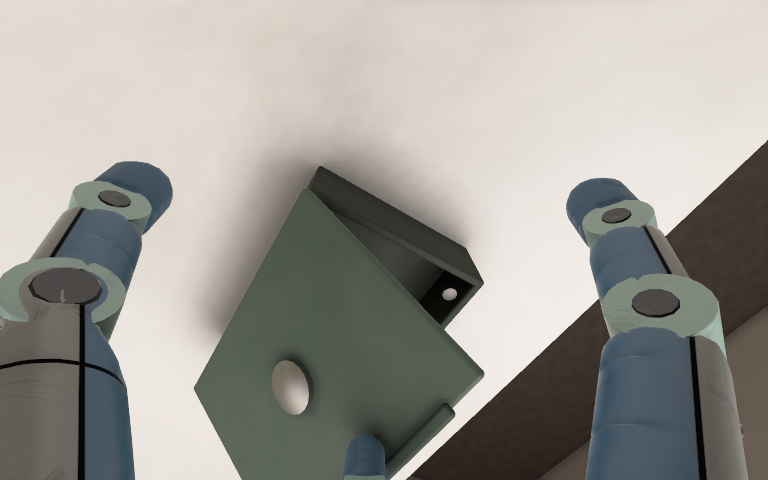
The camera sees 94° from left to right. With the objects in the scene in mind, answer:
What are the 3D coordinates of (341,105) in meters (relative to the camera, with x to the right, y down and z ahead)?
(-0.027, -0.086, 0.231)

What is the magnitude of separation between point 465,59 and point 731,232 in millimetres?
1440

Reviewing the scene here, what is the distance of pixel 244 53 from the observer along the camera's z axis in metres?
0.215

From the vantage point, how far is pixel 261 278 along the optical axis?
0.218 metres

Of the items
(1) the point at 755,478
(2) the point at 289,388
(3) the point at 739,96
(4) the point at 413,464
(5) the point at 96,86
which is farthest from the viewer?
(1) the point at 755,478

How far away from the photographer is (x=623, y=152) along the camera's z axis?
256 millimetres

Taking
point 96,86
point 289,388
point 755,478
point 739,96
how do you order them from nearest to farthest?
point 289,388 < point 96,86 < point 739,96 < point 755,478

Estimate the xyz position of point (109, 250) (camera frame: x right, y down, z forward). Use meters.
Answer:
(-0.058, 0.002, 0.076)

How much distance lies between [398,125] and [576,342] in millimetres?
1413

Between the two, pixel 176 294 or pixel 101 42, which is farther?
pixel 176 294

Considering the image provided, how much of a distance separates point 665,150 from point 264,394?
1.045 ft

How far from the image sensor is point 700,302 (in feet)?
0.207

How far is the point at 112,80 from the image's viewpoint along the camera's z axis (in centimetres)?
21.8

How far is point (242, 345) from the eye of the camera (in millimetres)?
230

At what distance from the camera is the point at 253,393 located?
8.86 inches

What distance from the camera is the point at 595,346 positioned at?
137.8 cm

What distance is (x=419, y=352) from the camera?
6.30 inches

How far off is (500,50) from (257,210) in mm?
193

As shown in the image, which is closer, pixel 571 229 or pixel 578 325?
pixel 571 229

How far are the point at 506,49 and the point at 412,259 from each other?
155 millimetres

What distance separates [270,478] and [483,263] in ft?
0.686

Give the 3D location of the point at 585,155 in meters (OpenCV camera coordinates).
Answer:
(0.143, -0.060, 0.256)
